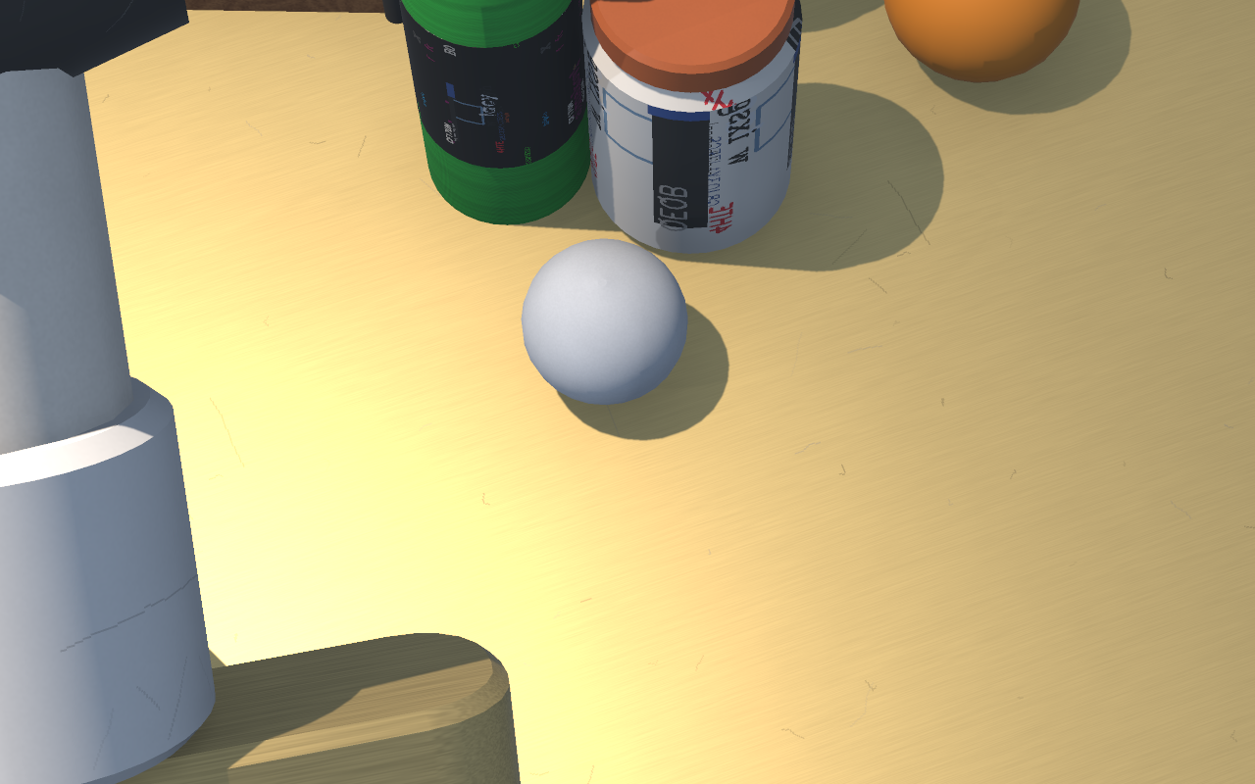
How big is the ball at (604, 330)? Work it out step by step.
Actual span: about 5.6 cm
Edges: (604, 238), (604, 404)
Span in the image = 404 - 238 = 166 px
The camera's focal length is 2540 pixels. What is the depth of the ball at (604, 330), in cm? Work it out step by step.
Depth = focal length * actual span / span in the image = 2540 * 5.6 / 166 = 85.7 cm
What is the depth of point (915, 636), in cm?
84.4
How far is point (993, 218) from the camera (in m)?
0.913
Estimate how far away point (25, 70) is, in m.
0.347
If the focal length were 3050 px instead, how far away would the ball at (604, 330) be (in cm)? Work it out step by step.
Depth = focal length * actual span / span in the image = 3050 * 5.6 / 166 = 102.9 cm
